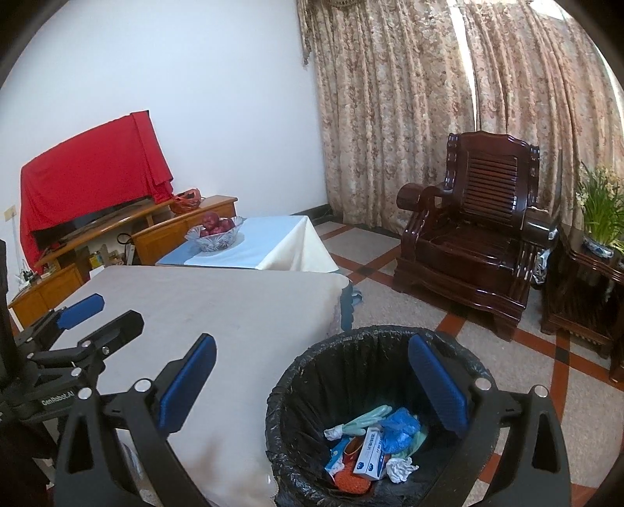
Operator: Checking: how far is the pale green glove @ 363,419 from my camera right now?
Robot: 42.3cm
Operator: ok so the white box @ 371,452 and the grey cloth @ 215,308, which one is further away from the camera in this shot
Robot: the grey cloth
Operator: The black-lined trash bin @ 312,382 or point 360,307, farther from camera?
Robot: point 360,307
